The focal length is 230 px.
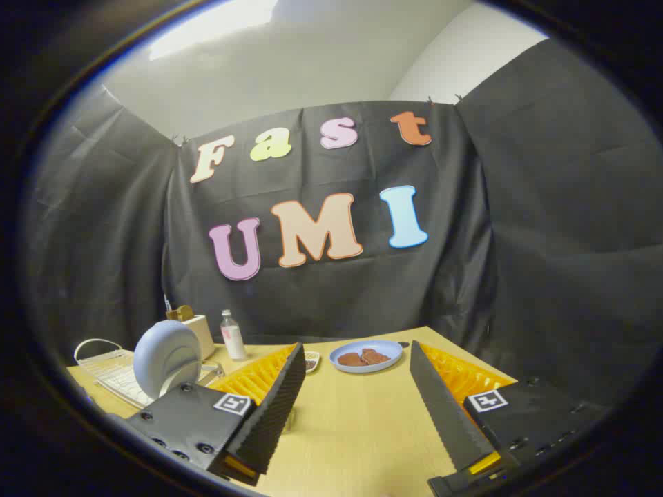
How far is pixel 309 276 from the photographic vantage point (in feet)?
3.217

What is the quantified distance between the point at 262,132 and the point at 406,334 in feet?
4.509

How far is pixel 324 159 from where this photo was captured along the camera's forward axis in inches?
40.94

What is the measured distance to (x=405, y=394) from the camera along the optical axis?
338 mm

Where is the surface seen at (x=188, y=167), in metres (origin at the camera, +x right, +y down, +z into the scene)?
(-0.922, -0.585, 1.127)

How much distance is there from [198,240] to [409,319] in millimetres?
1115

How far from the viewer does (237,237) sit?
1042 millimetres

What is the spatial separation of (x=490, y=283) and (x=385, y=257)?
1.640ft

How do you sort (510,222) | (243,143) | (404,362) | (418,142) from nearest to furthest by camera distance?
(404,362)
(510,222)
(418,142)
(243,143)

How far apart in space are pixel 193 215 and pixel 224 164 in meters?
0.366

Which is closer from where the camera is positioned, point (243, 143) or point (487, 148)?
point (487, 148)

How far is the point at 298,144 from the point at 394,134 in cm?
50.9

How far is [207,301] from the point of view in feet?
3.336

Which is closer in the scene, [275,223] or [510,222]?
[510,222]

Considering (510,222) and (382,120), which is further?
(382,120)

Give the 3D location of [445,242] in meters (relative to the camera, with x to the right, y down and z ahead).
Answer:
(0.470, -0.032, 0.858)

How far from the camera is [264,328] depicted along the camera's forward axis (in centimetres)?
98.7

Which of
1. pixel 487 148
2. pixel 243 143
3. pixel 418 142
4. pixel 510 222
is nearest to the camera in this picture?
pixel 510 222

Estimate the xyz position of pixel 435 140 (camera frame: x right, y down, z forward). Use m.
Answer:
(0.523, -0.671, 0.978)

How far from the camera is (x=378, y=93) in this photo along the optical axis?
162.0 cm

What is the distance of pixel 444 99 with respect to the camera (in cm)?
105.4

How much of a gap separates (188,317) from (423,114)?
161.7cm

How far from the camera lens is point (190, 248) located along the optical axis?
3.426 ft
